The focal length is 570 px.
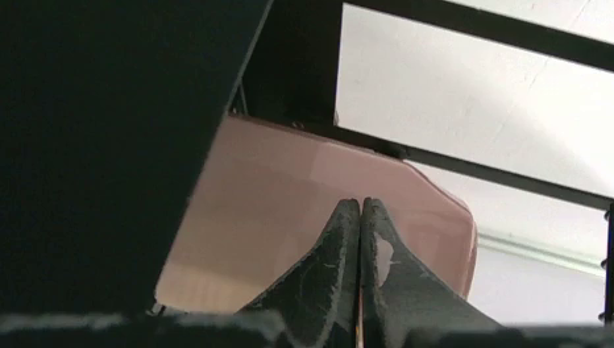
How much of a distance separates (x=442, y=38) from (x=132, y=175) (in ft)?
1.720

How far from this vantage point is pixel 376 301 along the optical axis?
0.268ft

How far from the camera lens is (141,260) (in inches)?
3.11

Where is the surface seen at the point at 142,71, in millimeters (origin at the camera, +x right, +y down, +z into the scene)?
(-25, -16, 91)

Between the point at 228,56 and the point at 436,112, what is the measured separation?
64.2cm

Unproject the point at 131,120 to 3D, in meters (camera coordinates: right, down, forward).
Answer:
(-0.026, -0.008, 0.088)

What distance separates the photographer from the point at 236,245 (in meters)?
0.205

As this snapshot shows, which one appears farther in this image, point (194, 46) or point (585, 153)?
point (585, 153)

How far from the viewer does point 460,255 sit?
0.200 meters

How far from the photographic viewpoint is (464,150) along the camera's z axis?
0.781 m

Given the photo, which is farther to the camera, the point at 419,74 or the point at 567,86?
the point at 419,74

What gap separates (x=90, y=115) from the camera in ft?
0.290

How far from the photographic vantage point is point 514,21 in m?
0.172

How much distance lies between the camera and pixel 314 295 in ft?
0.283

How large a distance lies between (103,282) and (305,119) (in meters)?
0.198

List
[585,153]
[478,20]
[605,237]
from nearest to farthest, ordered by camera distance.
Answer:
1. [478,20]
2. [585,153]
3. [605,237]

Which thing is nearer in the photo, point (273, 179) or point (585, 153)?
point (273, 179)

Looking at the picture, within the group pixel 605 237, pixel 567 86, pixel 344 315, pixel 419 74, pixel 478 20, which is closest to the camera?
pixel 344 315

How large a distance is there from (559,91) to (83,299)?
1.974ft

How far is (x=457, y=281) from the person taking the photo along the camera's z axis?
0.198 m

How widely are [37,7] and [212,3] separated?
0.094ft

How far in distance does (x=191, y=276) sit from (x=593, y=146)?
618mm

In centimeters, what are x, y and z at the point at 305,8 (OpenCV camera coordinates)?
(0.0, -5.8, 19.8)
